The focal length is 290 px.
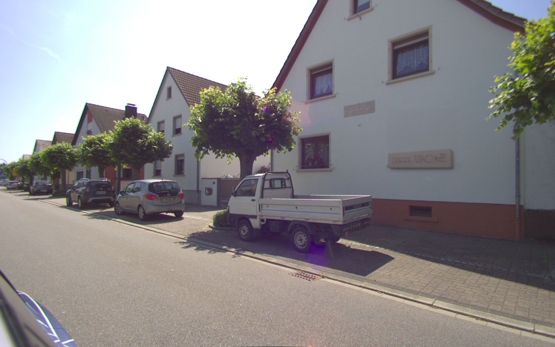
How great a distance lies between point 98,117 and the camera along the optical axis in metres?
32.8

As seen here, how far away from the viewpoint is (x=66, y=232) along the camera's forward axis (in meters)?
8.57

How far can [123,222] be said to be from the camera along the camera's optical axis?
10996mm

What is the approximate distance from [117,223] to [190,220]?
108 inches

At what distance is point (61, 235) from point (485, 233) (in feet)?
38.6

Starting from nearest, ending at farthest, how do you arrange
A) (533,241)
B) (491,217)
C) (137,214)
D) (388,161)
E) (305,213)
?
(305,213)
(533,241)
(491,217)
(388,161)
(137,214)

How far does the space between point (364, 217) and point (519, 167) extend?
4565 mm

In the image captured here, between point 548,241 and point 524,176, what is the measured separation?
5.24ft

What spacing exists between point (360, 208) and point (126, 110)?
36.8 meters

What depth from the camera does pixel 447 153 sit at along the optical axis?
8.71 m

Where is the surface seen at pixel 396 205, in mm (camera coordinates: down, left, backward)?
(1053, -4083, -9588)

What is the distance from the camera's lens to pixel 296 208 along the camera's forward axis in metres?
6.32

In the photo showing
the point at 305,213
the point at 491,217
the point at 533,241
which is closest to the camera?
the point at 305,213

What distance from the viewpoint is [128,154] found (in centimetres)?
1546

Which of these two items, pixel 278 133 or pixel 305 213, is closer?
pixel 305 213

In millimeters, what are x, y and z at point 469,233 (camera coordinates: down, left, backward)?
(1671, -5524, -8136)

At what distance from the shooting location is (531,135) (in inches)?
291

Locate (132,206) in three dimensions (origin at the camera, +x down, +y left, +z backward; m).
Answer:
(1.37, 5.75, -11.82)

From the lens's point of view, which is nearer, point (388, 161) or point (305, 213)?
point (305, 213)

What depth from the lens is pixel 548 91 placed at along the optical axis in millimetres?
4572

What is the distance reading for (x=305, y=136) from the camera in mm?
12280

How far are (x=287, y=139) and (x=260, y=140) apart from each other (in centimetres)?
92

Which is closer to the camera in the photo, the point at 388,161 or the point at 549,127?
the point at 549,127
